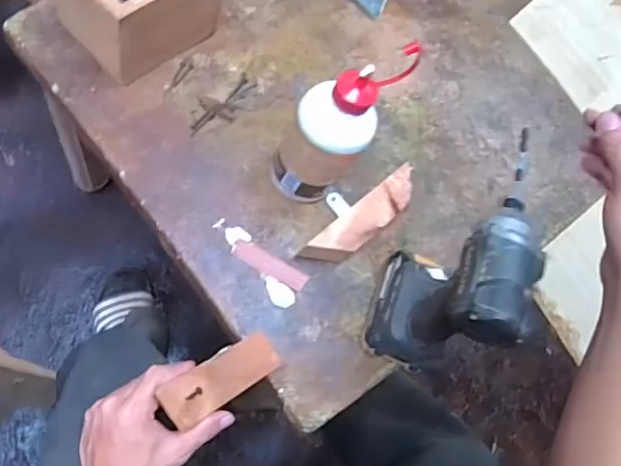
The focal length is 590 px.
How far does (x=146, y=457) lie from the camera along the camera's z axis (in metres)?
0.44

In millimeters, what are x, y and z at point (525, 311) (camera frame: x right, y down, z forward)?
(163, 50, 426)

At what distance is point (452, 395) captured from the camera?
1.20 meters

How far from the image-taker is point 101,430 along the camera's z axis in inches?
17.47

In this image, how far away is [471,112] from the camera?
0.75 meters

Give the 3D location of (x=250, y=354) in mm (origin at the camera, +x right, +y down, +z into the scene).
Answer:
(-56, 116, 553)

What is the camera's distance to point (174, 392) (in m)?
0.46

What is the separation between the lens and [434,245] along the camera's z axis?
66.8 cm

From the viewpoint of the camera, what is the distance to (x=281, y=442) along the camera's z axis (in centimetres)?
106.9

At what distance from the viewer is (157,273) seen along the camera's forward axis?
110.4 centimetres

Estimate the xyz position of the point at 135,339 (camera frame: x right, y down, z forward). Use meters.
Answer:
(-0.175, 0.105, 0.567)

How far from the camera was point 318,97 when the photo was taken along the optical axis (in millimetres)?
530
